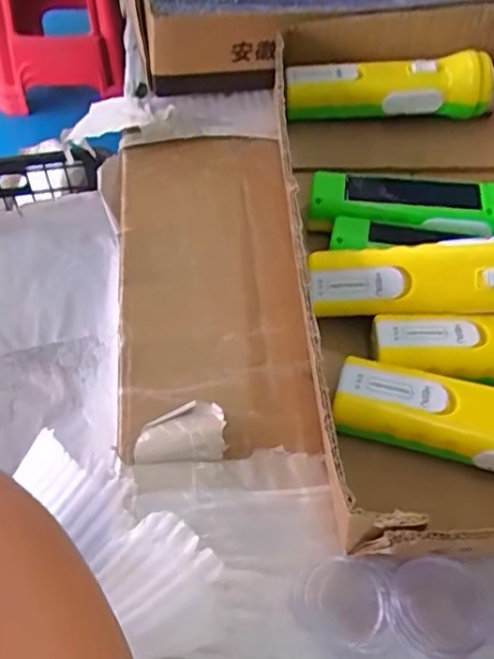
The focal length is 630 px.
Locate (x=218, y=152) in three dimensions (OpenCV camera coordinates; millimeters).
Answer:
(-23, -142, 508)

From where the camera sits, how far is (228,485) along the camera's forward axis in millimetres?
344

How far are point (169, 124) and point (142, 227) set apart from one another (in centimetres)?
9.7

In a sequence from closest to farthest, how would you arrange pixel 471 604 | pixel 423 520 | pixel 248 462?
pixel 423 520
pixel 471 604
pixel 248 462

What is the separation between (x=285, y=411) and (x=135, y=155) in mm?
255

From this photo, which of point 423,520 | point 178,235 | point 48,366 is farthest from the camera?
point 48,366

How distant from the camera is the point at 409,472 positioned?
343 millimetres

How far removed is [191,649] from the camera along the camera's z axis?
0.280m

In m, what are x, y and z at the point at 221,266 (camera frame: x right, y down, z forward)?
(-0.018, -0.045, 0.449)

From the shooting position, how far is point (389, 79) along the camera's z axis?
1.633 ft

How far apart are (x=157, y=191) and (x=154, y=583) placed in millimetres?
290

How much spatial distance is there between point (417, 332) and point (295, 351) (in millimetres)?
77

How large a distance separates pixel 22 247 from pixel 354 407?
0.840 metres

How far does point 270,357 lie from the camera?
1.308 feet

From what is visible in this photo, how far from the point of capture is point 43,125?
160.9 centimetres

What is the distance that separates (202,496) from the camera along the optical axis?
1.113ft

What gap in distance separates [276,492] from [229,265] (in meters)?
0.175

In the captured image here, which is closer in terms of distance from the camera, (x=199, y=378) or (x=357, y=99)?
(x=199, y=378)

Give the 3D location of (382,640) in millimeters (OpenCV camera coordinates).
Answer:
(65, 149, 299)

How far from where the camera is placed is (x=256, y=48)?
1.651ft

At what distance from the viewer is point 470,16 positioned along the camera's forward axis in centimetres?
50.2

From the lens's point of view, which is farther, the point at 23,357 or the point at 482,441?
the point at 23,357
